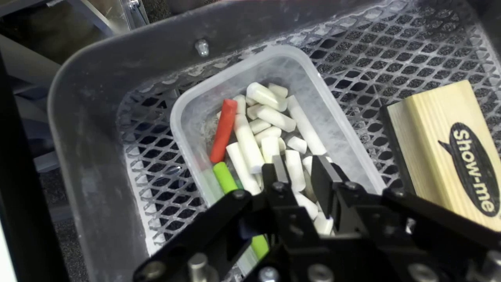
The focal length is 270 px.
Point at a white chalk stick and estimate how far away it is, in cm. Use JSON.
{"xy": [268, 114], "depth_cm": 18.1}
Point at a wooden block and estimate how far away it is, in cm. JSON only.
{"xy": [446, 143], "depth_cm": 15.8}
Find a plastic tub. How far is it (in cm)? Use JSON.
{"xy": [280, 65], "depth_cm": 17.2}
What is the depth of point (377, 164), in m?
0.20
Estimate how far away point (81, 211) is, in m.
0.13
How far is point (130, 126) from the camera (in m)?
0.20
